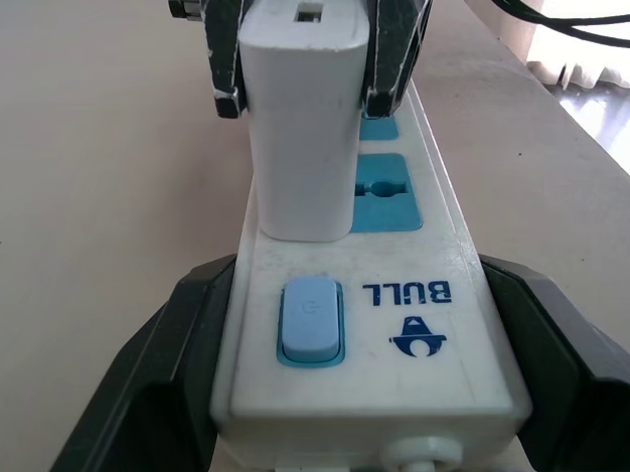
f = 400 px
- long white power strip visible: Yes
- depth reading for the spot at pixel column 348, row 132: 7.8 cm
